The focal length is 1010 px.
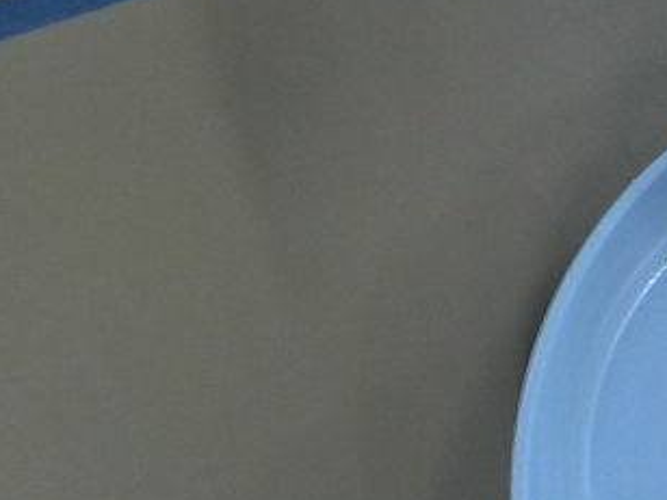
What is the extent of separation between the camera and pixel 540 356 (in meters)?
0.23

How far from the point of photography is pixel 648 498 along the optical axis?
24.2cm

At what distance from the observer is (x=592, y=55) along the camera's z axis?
23.6cm

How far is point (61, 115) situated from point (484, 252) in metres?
0.10

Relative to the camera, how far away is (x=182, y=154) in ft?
0.71

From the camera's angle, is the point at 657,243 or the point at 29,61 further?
the point at 657,243

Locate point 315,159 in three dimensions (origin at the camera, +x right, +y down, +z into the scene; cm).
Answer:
(-0.4, -2.0, 22.3)

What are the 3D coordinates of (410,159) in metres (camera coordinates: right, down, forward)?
(0.017, -0.021, 0.228)

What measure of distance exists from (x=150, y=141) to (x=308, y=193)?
3.7 cm

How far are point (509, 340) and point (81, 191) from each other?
102mm

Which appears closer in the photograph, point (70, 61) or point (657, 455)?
point (70, 61)

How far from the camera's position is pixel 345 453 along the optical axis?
22.7cm

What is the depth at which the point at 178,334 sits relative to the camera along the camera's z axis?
219 mm

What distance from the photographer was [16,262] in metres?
0.21

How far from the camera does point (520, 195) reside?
0.23m

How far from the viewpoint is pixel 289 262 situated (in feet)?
0.73

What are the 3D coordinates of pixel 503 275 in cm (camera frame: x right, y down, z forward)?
(3.9, 0.6, 23.3)

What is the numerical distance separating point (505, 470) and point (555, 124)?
0.08 meters

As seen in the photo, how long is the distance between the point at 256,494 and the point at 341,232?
2.37 inches

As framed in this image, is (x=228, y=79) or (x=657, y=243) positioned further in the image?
(x=657, y=243)

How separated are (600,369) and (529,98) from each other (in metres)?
0.06
